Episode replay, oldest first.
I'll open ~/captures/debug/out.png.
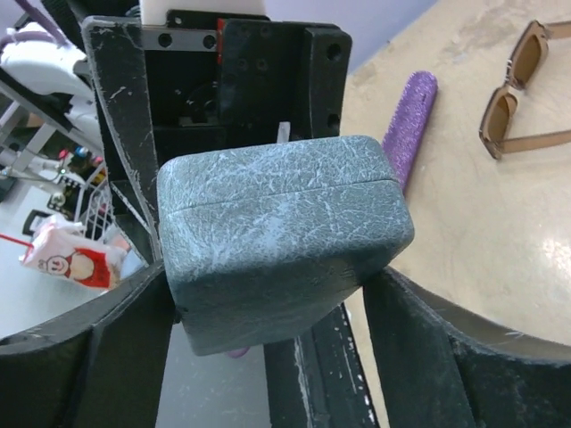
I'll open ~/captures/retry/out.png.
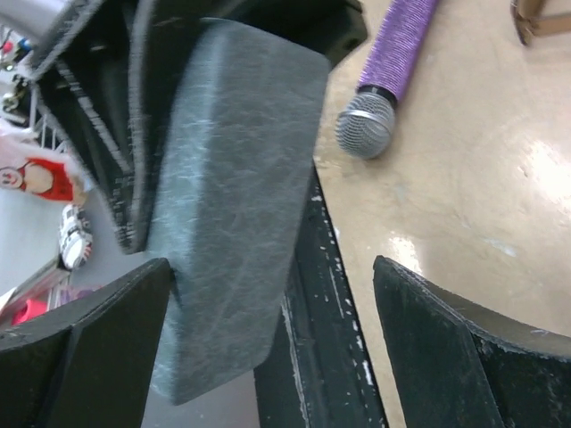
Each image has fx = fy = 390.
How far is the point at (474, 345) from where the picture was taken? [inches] ~2.9in
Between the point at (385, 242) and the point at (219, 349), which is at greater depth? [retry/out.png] the point at (385, 242)
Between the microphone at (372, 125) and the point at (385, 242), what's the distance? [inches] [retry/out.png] ~3.9in
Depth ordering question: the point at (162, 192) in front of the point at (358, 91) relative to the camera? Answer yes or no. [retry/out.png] yes
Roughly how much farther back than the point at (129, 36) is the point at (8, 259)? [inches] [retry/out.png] ~82.2in
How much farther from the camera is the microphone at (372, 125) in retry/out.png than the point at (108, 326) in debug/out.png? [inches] 9.7in
